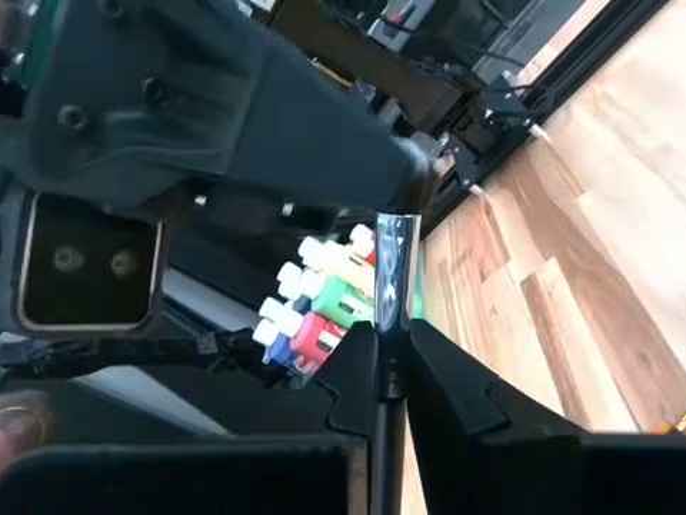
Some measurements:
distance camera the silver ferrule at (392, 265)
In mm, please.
97 millimetres
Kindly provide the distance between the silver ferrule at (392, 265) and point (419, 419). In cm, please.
3.1 centimetres
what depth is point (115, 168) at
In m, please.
0.107 metres
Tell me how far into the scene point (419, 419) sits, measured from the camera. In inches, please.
3.2 inches
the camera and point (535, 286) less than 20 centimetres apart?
no
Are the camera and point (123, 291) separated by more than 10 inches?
no
